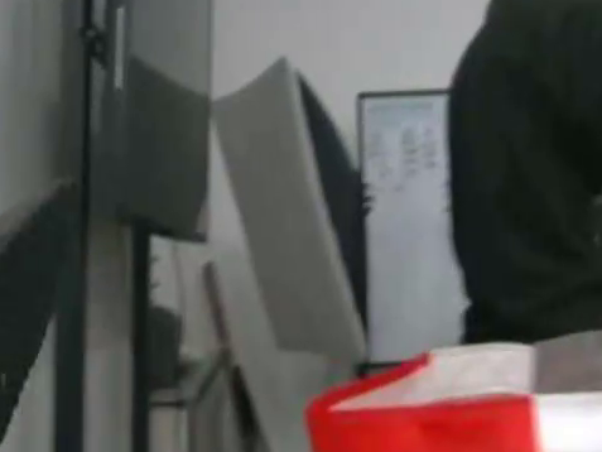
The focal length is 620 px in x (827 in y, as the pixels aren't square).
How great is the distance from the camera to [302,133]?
1.637 metres

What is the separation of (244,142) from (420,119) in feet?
3.754

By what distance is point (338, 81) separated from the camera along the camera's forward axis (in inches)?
109.43

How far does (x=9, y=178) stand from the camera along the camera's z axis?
35.01 inches

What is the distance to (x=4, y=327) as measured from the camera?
0.089 metres

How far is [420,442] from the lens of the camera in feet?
0.959

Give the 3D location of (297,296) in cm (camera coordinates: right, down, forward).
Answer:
(-1.3, 16.3, 193.6)

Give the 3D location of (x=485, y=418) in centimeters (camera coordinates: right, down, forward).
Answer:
(8.0, 6.3, 27.3)

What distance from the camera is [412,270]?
279.1cm

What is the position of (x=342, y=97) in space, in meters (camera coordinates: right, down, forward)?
(0.187, -0.434, 2.778)

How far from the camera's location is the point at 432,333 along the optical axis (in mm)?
2796

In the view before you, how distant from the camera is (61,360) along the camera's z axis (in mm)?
932

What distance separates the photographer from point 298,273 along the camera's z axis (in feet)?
6.141

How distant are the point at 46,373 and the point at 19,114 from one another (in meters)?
0.329
